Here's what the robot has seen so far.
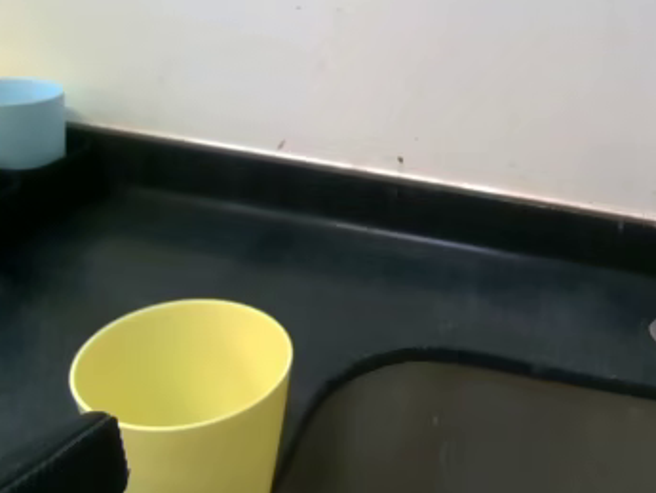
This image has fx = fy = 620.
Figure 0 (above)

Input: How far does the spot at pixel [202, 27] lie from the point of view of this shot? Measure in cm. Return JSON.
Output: {"answer_cm": 49.8}
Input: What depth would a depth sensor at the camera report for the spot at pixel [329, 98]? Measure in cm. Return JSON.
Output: {"answer_cm": 49.2}
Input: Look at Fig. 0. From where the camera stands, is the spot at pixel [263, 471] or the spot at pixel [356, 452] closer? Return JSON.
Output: {"answer": "spot at pixel [263, 471]"}
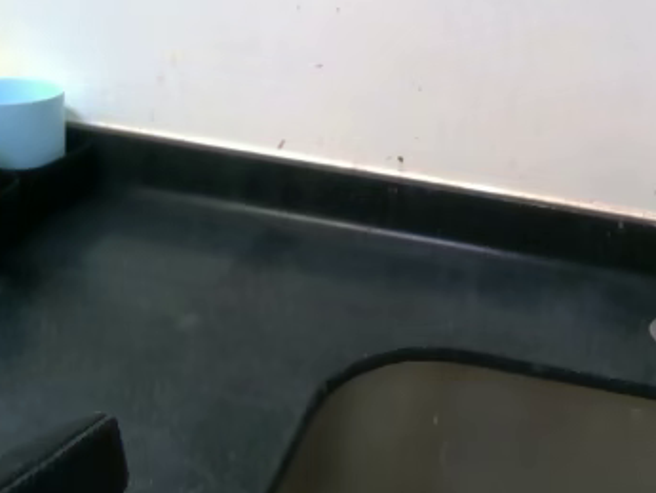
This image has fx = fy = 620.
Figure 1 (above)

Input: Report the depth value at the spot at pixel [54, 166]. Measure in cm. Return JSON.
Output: {"answer_cm": 50.4}
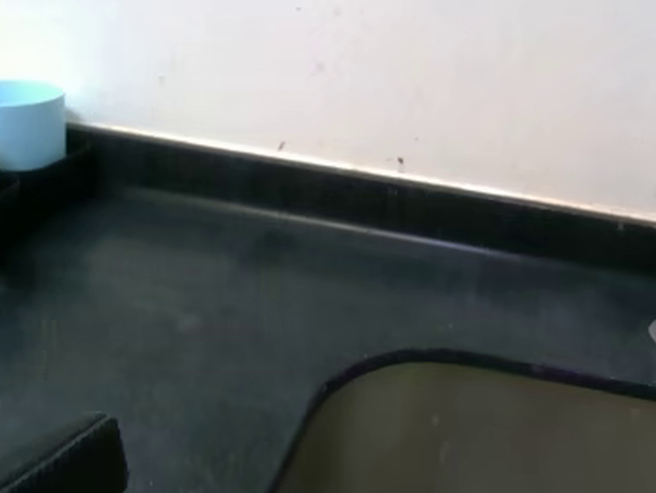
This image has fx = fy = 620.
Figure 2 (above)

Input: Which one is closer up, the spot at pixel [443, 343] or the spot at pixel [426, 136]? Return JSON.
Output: {"answer": "spot at pixel [443, 343]"}
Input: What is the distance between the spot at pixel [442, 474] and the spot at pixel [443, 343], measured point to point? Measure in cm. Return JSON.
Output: {"answer_cm": 8.4}
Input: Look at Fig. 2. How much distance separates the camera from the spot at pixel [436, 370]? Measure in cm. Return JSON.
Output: {"answer_cm": 37.5}
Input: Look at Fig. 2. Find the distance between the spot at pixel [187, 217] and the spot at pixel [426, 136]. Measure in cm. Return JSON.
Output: {"answer_cm": 20.4}
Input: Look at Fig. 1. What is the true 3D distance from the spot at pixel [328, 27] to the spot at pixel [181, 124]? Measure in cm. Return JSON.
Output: {"answer_cm": 15.3}
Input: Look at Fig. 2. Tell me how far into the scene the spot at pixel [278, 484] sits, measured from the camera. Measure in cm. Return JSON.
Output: {"answer_cm": 29.0}
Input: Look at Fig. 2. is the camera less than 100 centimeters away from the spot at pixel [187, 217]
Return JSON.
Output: {"answer": true}
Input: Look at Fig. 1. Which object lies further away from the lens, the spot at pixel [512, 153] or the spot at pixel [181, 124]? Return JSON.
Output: {"answer": "spot at pixel [181, 124]"}
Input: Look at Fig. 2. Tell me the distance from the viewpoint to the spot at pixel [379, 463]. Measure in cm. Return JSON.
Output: {"answer_cm": 37.0}
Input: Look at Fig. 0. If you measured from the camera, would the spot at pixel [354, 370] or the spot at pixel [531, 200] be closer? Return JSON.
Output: {"answer": "spot at pixel [354, 370]"}
